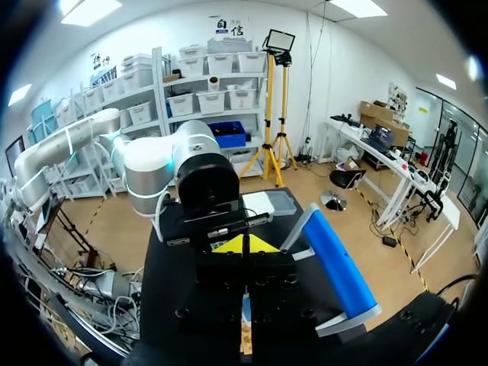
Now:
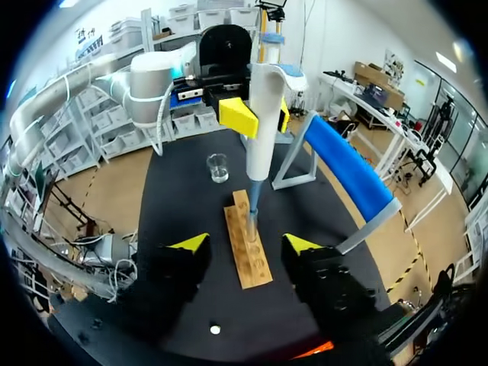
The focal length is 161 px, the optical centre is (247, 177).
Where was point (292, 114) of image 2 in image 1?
[299, 162]
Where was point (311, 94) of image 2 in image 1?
[319, 139]
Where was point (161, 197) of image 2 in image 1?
[163, 262]
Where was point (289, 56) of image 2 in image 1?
[297, 103]
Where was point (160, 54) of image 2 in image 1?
[152, 142]
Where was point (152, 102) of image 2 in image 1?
[147, 199]
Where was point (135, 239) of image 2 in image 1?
[136, 278]
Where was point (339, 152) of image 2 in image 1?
[333, 254]
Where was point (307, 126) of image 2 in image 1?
[306, 220]
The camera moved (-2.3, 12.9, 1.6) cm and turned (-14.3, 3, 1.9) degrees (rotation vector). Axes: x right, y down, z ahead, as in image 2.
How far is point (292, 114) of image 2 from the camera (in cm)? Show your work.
Match in image 1: (299, 162)
Lens distortion: too large to triangulate
Depth by eye ≈ 249.0 cm
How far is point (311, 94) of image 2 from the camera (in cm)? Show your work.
Match in image 1: (319, 139)
Lens distortion: too large to triangulate
Depth by eye ≈ 243.0 cm
